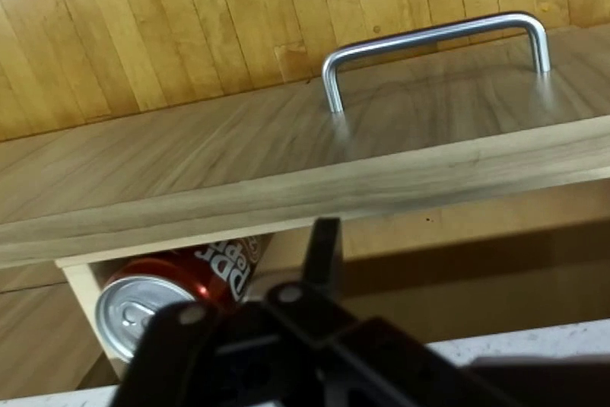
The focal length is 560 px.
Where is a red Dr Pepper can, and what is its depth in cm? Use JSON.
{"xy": [201, 272], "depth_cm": 25.5}
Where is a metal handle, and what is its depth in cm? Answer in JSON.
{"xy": [515, 19], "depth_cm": 25.3}
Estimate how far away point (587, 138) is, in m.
0.200
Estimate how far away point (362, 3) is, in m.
0.957
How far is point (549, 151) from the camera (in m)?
0.202
